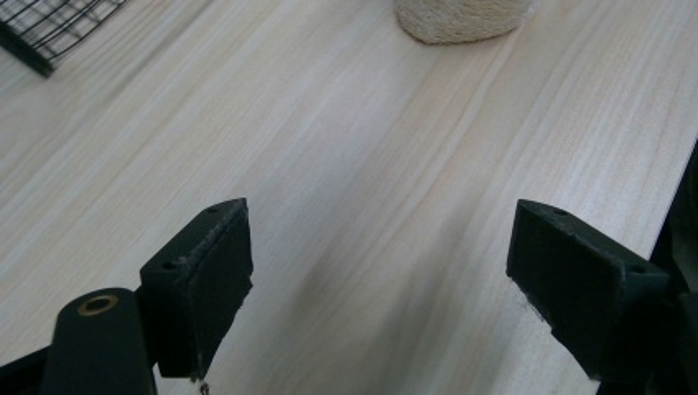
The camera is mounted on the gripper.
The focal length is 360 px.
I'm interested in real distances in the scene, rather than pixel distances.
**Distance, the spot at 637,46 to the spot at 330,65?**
14 centimeters

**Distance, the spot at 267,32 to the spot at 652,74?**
17 centimeters

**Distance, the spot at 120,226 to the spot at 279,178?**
7 centimeters

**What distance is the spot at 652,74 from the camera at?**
15 centimeters

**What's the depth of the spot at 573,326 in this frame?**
8 centimeters

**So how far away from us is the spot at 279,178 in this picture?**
15 centimeters

